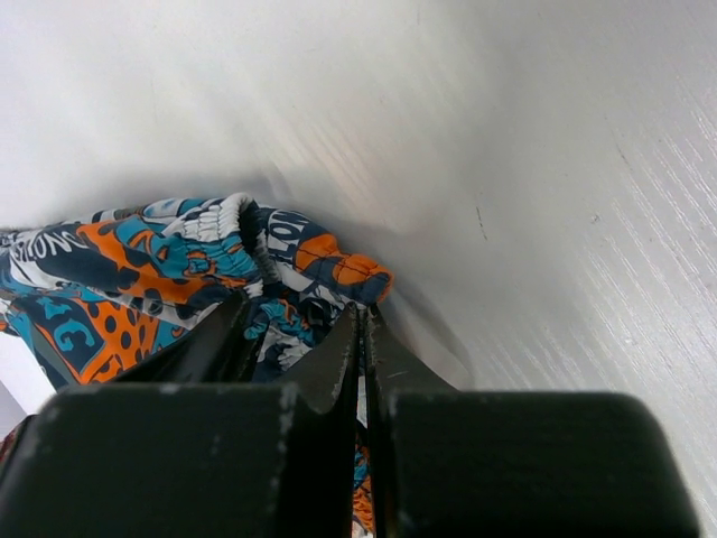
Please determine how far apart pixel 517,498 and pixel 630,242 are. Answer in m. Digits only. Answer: 0.126
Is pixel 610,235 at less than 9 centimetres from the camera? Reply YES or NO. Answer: NO
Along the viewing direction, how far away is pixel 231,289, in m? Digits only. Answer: 0.176
